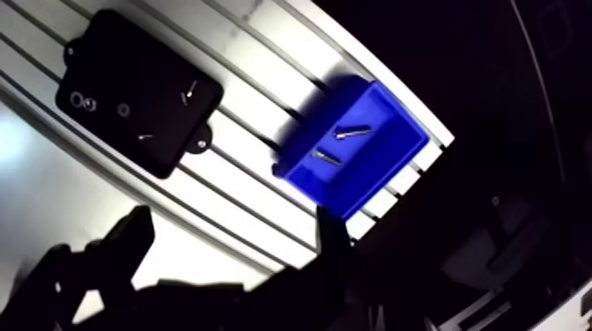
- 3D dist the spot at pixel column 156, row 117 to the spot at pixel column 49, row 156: 19.0 cm
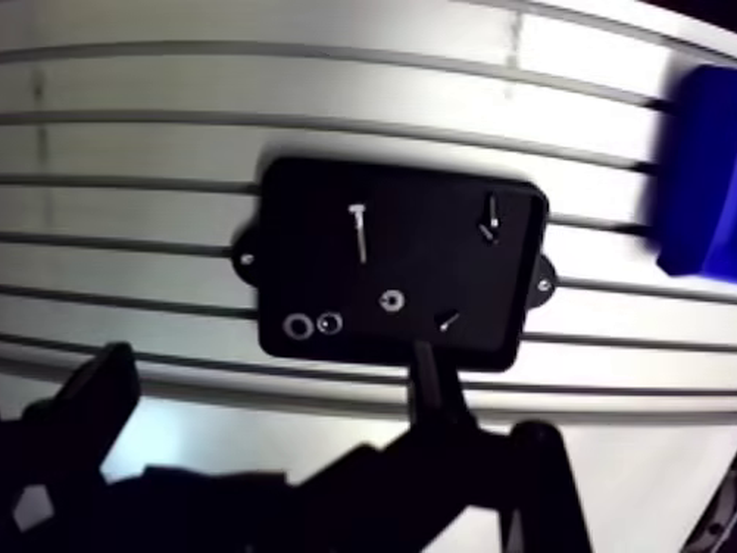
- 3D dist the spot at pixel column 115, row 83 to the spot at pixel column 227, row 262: 15.9 cm
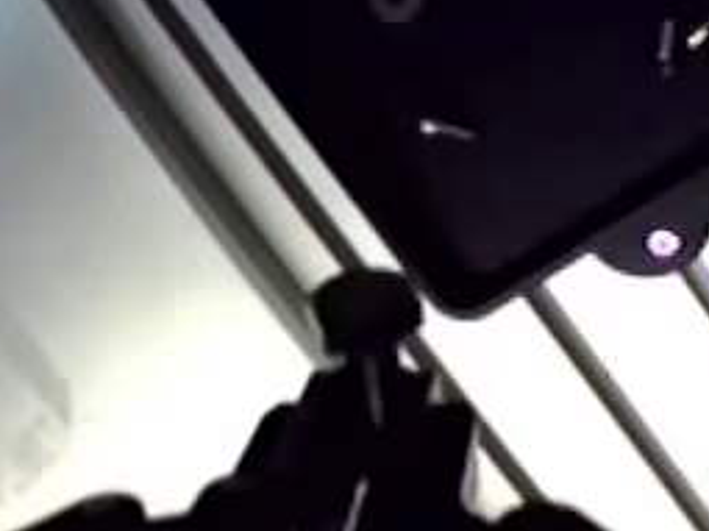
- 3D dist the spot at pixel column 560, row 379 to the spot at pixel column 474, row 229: 6.3 cm
